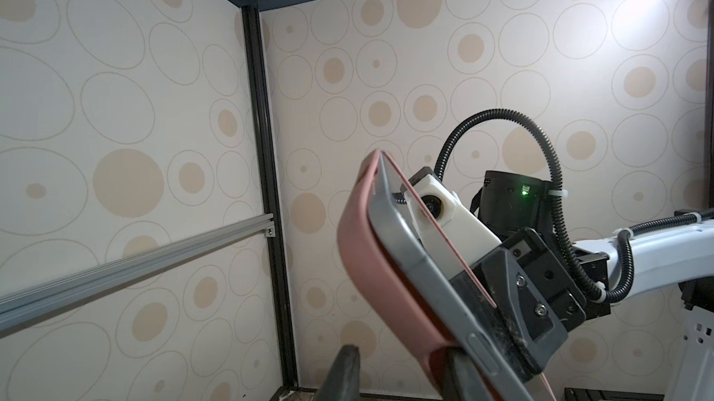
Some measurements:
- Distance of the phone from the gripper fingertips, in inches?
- ~1.0 in
